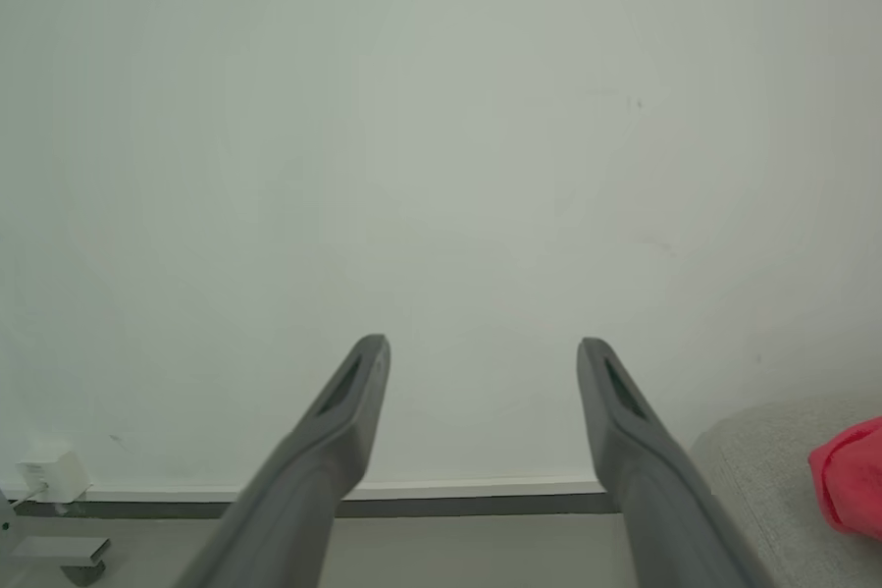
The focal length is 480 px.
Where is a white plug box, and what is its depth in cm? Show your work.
Position in the image: (57, 472)
Edge pixels: (29, 487), (84, 470)
Size in pixels = √((84 − 29)² + (487 − 470)²) = 58 px
Real size ≈ 9.4 cm
Depth = focal length × real size / size in pixels = 480 × 9.4 / 58 = 77.8 cm
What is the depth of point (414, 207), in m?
0.615
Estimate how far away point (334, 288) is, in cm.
67.0
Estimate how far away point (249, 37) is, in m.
0.561
